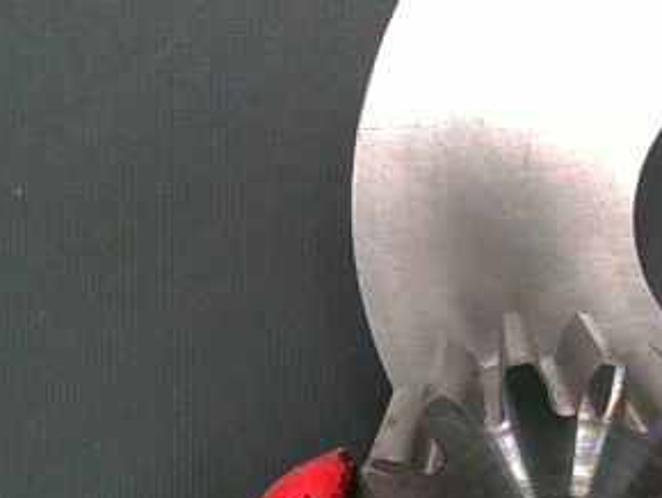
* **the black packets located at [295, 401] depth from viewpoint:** not visible
* **the shiny round disc located at [491, 188] depth from viewpoint:** 5.3 inches
* **depth reading for the point at [332, 405]:** 5.8 inches
